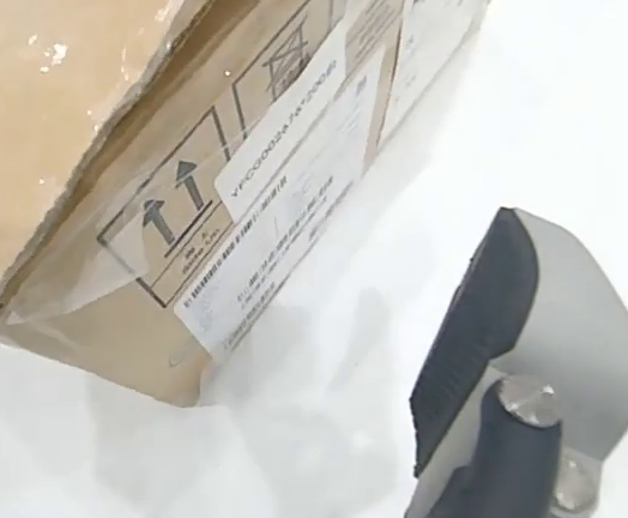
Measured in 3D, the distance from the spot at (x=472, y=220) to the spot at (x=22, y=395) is 0.215 meters.
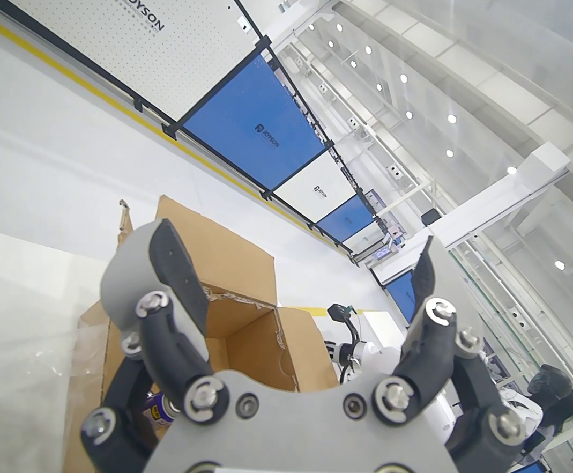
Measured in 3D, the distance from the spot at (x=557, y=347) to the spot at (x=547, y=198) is 4.450 meters.
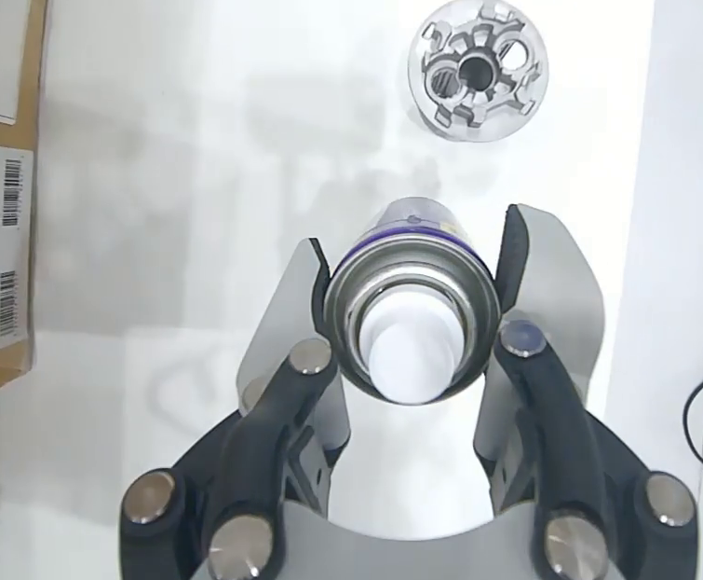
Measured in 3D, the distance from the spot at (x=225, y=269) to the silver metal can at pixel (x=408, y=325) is 0.189 meters.
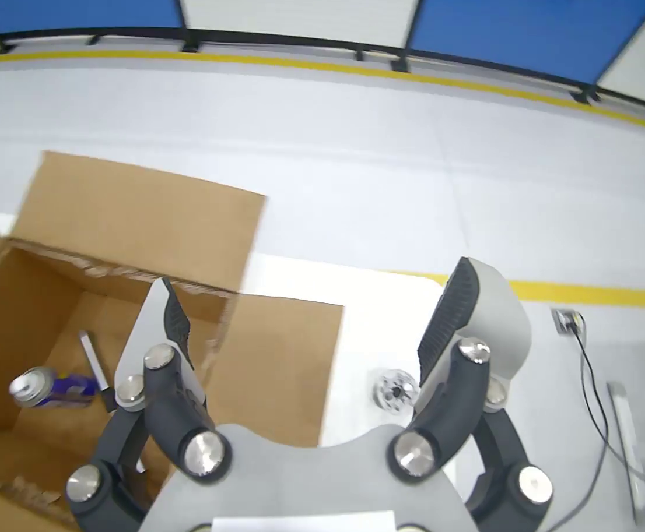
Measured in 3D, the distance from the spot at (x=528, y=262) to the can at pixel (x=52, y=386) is 1.584 meters.
